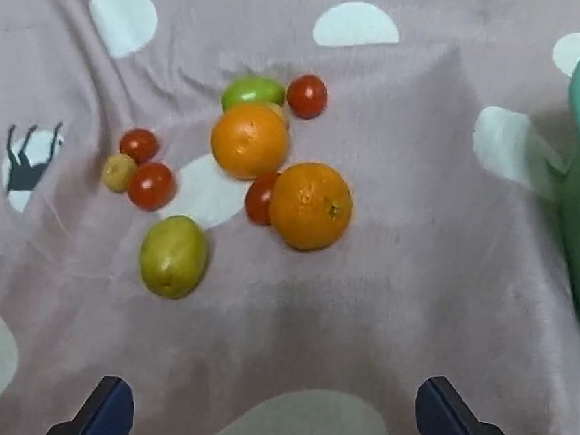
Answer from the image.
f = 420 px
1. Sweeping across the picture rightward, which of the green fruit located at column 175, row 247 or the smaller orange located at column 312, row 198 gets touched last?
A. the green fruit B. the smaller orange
B. the smaller orange
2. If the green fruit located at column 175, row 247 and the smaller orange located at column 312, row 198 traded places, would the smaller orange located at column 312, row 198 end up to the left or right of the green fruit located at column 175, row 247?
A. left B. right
A. left
